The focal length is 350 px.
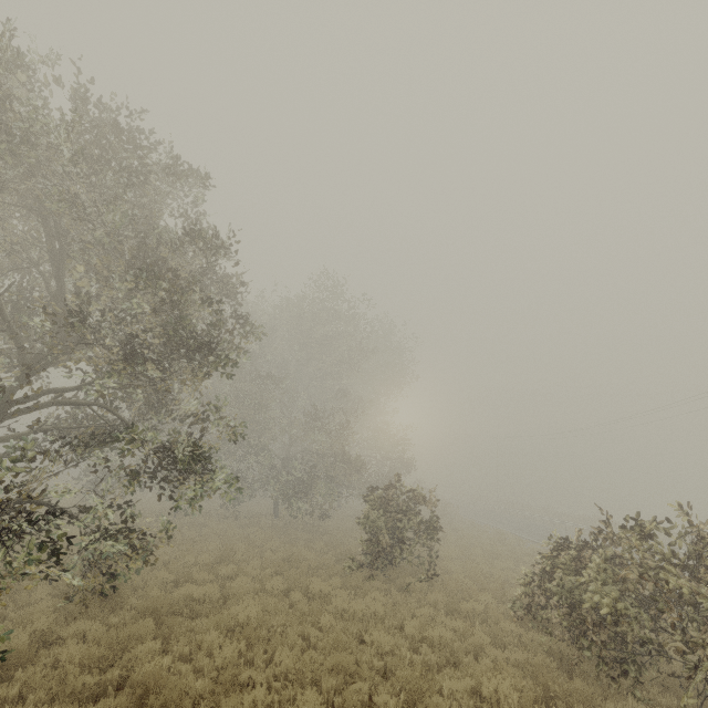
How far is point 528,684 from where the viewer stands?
6.88 meters

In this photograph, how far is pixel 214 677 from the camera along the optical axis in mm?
6414

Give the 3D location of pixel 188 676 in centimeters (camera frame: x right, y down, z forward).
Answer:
(-298, 580, 637)

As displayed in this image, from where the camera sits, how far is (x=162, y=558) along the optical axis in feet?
42.0

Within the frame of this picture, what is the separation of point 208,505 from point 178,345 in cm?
2241

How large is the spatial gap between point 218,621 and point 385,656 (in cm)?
389

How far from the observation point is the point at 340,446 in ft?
71.7

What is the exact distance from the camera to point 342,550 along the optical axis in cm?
1563

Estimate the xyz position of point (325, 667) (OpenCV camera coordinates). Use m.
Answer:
(-0.53, 5.92, 6.68)

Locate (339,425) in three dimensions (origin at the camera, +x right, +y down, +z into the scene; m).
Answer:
(-0.92, 4.39, 21.78)

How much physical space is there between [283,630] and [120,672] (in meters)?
3.46

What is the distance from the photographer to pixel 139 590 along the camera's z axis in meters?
9.92

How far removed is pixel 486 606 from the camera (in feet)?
36.4

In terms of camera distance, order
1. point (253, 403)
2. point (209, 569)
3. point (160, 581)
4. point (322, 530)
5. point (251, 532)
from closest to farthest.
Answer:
point (160, 581) → point (209, 569) → point (251, 532) → point (253, 403) → point (322, 530)

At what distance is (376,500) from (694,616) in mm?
8974

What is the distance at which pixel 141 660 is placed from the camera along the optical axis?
6.40 meters

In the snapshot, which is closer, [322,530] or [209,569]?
[209,569]

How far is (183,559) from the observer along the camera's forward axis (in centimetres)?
1274

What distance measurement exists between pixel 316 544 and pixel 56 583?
980 cm

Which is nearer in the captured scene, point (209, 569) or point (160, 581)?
point (160, 581)

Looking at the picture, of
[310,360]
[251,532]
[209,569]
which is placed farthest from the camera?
[310,360]

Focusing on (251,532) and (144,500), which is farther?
(144,500)

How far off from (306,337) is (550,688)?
20.0m
